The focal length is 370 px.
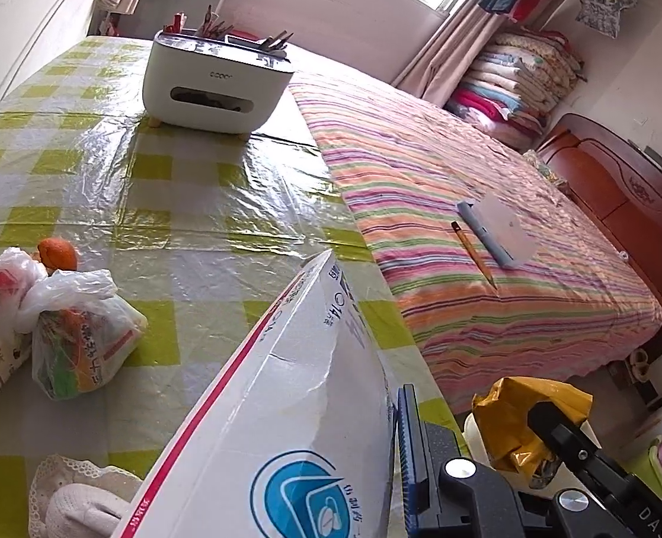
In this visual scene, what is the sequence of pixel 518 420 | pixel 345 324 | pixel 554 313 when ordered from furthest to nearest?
pixel 554 313, pixel 518 420, pixel 345 324

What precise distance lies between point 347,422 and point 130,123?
497 millimetres

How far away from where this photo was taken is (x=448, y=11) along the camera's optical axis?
2311 millimetres

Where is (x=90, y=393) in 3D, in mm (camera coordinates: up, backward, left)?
(-69, -181, 152)

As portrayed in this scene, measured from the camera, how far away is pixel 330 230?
0.420 metres

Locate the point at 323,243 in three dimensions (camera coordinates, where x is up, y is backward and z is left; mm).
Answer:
(28, -397, 9)

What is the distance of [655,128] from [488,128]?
1.244 metres

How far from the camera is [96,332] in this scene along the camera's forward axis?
0.544 ft

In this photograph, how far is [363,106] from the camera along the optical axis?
3.022ft

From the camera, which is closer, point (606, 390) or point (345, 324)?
point (345, 324)

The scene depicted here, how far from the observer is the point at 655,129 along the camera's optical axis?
5.168 ft

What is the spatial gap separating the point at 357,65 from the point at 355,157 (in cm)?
242.3

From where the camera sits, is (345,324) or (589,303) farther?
(589,303)

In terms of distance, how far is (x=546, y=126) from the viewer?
93.22 inches

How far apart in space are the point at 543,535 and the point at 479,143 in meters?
1.706

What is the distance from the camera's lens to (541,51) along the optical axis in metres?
2.025

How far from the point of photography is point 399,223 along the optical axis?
1.678 ft

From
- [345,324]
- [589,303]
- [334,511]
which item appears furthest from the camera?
[589,303]

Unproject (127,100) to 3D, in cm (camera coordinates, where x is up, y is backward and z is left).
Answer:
(26.6, -46.0, 32.1)

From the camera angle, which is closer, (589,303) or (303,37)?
(589,303)

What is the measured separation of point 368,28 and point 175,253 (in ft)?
9.193

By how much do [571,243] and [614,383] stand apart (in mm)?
1114

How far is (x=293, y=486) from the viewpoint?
0.198ft
